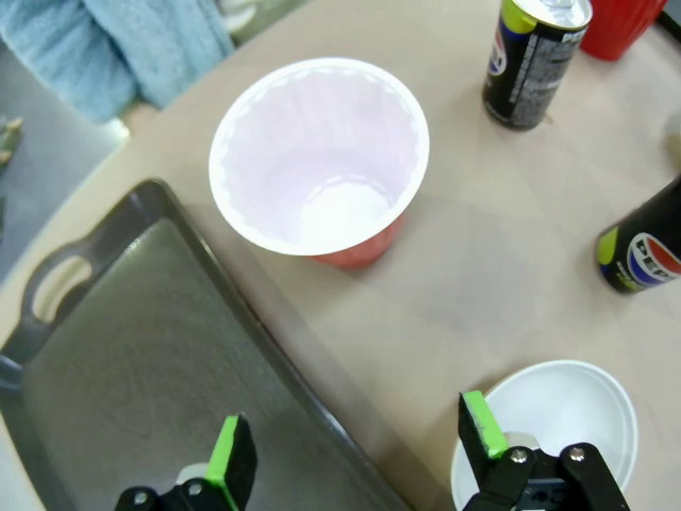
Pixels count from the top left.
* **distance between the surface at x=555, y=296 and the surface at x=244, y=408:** 8.8 inches.
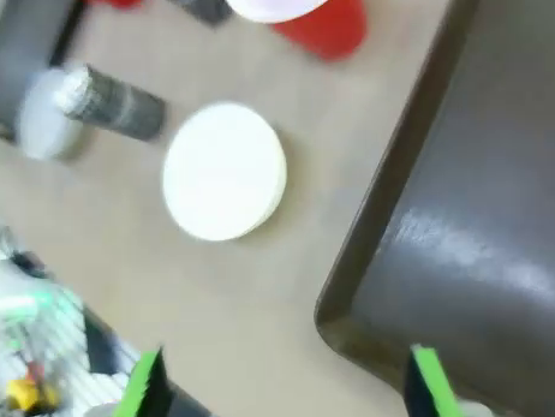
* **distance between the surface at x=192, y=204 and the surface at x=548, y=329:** 11.7 inches.
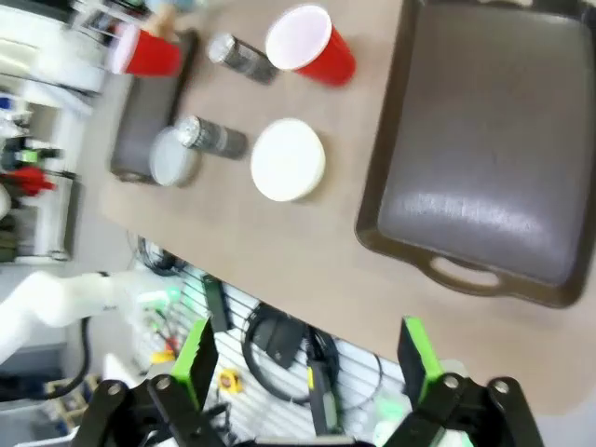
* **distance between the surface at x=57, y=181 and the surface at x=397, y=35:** 163.4 inches.
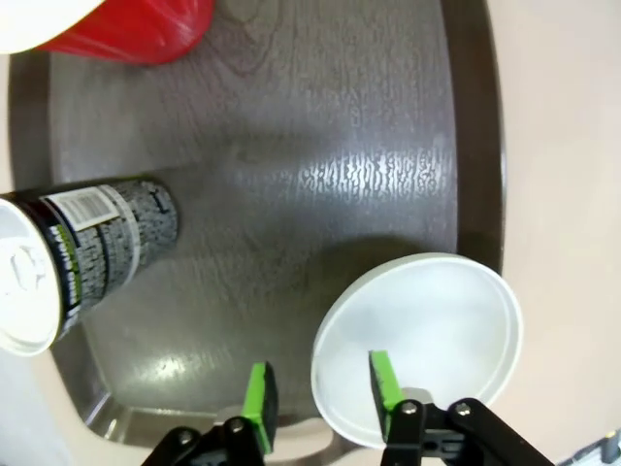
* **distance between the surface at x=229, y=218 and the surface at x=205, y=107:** 2.5 inches.
